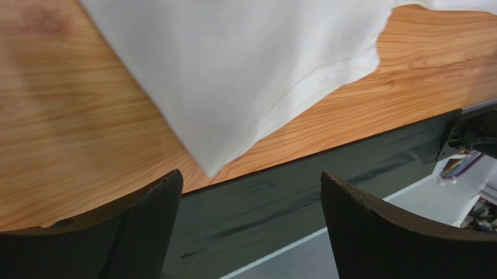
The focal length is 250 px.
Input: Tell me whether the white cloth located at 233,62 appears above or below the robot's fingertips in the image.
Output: above
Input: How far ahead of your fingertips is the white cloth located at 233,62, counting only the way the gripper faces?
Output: 5.4 centimetres
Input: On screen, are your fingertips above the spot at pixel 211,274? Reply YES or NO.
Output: YES
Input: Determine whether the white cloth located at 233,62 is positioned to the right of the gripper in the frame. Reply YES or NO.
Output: NO
